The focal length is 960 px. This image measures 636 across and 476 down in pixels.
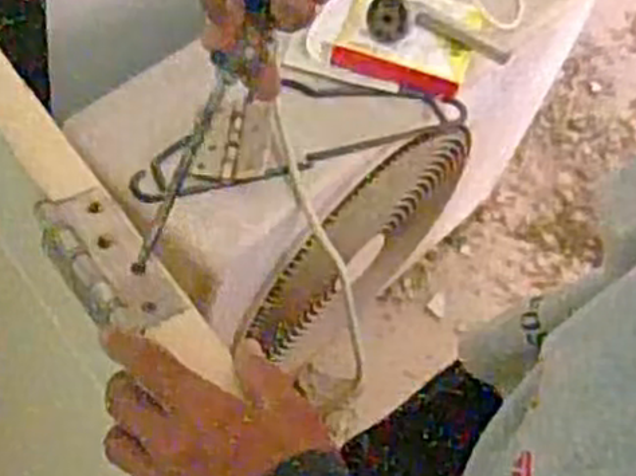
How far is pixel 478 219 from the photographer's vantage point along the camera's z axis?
5.234 ft

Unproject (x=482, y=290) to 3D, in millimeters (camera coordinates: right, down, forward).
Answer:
(245, 83, 1543)

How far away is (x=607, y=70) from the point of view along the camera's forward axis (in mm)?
1862

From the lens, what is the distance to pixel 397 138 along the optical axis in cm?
101.5

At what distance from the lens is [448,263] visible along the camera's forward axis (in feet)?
5.079

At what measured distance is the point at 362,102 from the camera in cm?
103.9

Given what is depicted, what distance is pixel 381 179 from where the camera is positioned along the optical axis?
105.3cm

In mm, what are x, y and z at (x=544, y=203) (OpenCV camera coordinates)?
(358, -54, 1660)

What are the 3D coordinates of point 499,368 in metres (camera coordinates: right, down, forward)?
(0.262, 0.194, 1.483)

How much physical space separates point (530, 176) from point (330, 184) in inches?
30.39

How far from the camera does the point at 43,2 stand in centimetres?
94.8

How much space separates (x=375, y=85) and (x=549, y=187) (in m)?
0.714

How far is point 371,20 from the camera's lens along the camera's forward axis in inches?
41.91

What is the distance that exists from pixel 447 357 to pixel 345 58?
23.27 inches

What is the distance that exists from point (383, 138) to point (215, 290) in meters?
0.241

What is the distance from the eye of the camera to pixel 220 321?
906mm
